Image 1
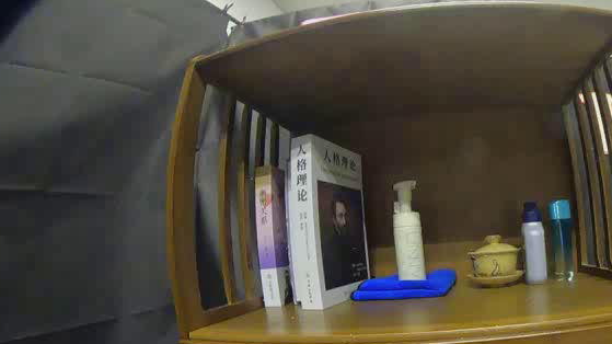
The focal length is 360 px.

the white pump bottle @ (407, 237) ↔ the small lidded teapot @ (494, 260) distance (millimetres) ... 139
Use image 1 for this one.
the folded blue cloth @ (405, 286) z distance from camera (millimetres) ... 456
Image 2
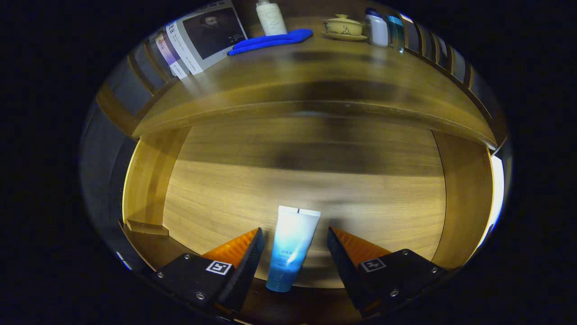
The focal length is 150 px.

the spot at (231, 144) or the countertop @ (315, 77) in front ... countertop @ (315, 77)
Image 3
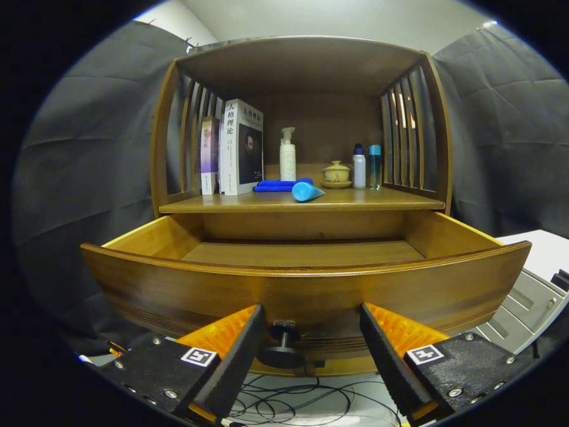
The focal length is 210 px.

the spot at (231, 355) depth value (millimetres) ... 74
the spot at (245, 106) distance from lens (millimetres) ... 459
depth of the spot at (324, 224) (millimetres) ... 455
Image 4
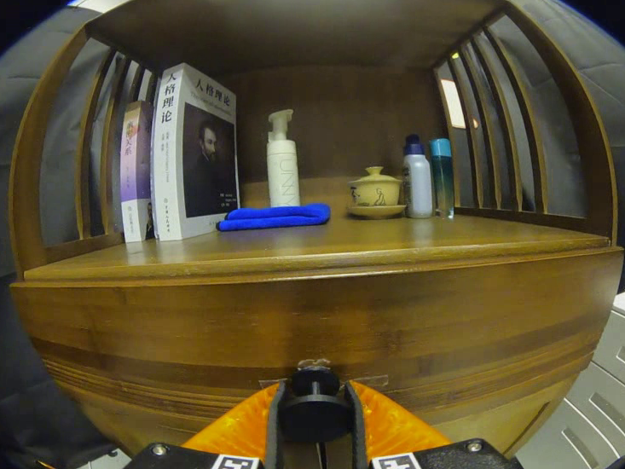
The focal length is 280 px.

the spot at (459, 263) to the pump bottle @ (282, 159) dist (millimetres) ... 307
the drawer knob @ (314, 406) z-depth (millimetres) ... 106
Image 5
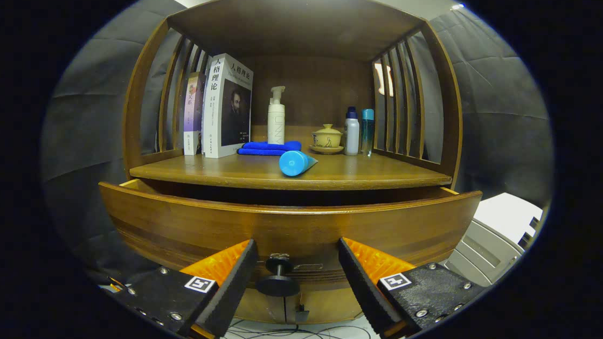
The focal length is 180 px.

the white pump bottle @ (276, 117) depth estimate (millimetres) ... 419
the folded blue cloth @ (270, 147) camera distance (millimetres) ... 387
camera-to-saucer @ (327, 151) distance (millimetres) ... 418
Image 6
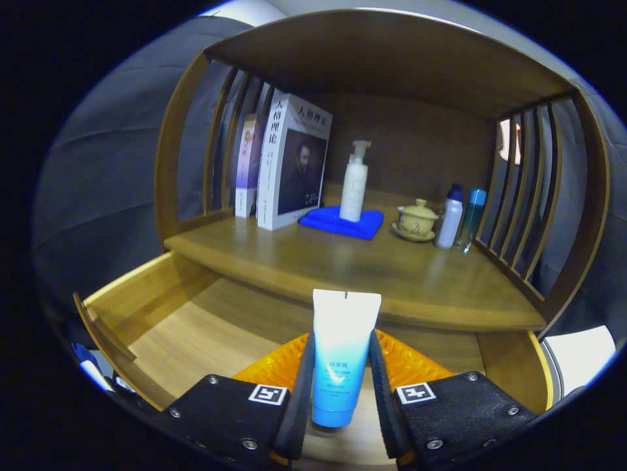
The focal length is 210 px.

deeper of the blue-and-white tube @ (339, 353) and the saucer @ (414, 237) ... saucer
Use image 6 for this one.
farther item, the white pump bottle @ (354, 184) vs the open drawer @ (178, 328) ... white pump bottle
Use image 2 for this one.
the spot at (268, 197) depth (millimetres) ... 180
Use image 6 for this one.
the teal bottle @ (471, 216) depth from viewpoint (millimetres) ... 330
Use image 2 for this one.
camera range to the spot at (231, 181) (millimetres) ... 198
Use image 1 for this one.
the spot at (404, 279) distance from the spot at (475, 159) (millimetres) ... 295
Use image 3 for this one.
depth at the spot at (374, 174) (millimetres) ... 531
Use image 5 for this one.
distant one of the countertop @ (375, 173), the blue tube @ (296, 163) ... countertop
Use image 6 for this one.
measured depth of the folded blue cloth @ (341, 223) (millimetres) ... 374
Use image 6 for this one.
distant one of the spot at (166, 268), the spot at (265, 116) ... spot at (265, 116)
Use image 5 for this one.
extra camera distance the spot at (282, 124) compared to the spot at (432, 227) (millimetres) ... 283
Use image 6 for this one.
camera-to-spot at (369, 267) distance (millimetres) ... 253
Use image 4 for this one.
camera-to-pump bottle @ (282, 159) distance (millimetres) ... 387
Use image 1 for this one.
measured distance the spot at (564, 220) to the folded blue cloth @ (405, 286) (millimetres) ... 274
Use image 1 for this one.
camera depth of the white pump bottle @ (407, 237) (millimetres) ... 522
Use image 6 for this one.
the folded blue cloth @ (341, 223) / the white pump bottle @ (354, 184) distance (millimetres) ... 93
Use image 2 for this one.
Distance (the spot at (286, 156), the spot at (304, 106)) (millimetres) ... 127
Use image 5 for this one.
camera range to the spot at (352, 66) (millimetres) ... 487
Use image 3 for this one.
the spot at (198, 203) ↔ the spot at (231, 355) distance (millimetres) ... 340
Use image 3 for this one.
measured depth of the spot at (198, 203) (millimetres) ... 370
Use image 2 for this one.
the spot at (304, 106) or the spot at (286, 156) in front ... spot at (304, 106)
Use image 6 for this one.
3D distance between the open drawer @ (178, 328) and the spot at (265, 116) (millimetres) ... 445
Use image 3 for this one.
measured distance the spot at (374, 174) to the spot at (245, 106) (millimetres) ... 409
